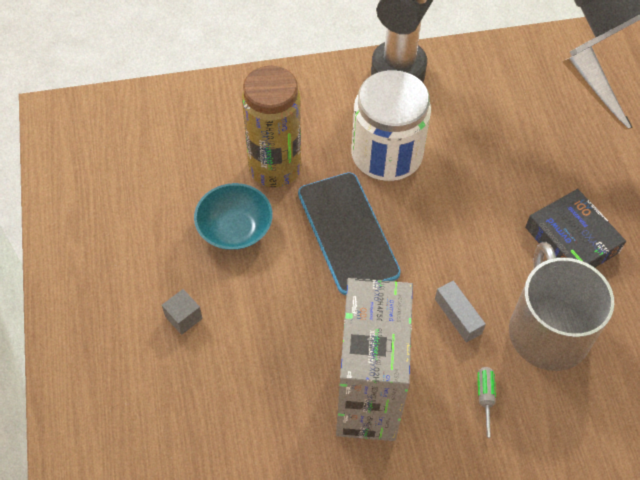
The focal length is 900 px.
[INFO] range the mug at x=562, y=307 to the block at x=459, y=311: 4.7 in.
[INFO] the bowl at x=233, y=216 distance from point x=576, y=298: 15.4 in.
[INFO] point x=319, y=229–point x=267, y=219 distance: 2.4 in.
[INFO] the block at x=459, y=311 camera distance: 37.7 in.
[INFO] depth at the bowl at x=233, y=216: 41.0 in.
